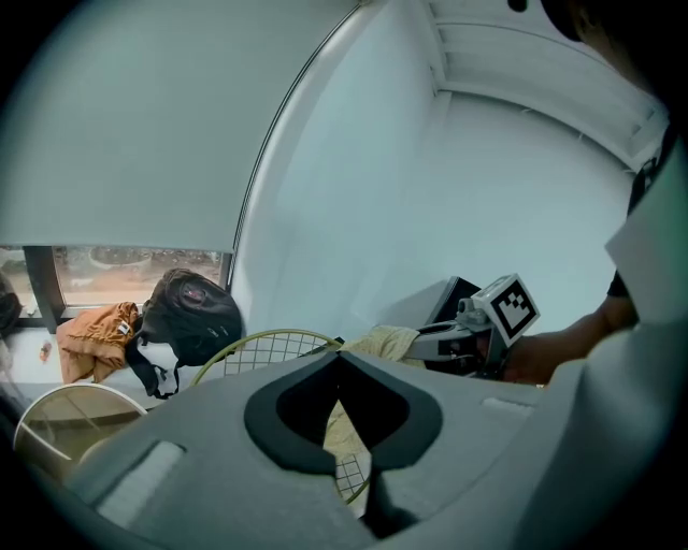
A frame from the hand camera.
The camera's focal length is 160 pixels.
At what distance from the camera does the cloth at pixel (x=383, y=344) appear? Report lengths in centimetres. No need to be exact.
Around 20cm
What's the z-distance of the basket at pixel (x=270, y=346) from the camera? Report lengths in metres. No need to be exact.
Around 0.81m
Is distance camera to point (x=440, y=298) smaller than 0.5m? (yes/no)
No
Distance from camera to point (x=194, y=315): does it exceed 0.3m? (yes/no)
Yes
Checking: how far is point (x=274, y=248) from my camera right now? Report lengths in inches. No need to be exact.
Around 23in
